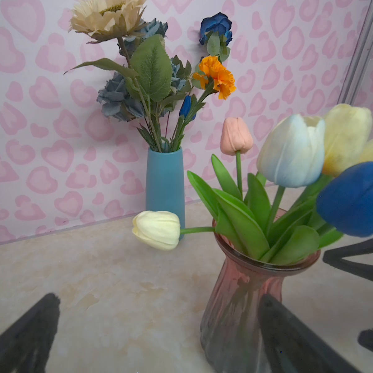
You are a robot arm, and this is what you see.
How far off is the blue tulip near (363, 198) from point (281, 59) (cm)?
62.4 cm
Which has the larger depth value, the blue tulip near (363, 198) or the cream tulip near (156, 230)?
the cream tulip
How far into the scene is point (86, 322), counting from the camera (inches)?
13.2 in
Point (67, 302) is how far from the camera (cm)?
36.1 cm
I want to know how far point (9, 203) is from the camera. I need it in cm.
46.5 cm
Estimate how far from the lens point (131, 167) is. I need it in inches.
22.4 in
